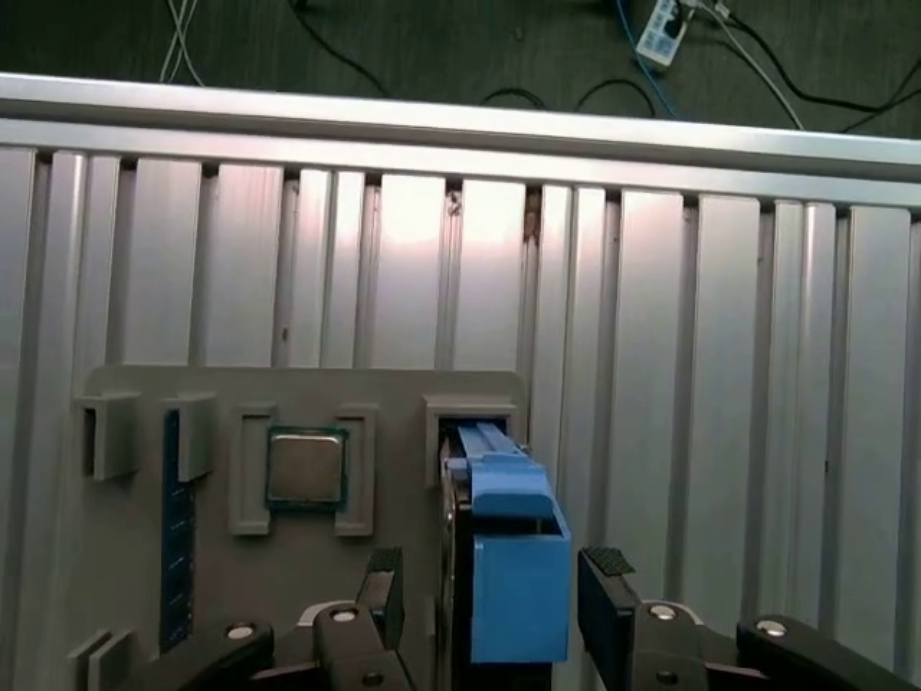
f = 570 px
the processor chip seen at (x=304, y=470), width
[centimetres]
Something like 3.6 cm.
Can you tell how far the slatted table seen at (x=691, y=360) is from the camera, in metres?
It's roughly 0.287 m from the lens.
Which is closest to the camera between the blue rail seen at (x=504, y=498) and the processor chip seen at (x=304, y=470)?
the blue rail
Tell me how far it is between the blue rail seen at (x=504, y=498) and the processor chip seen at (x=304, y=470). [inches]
Approximately 6.3 in.
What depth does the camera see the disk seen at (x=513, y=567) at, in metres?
That's 0.119 m.
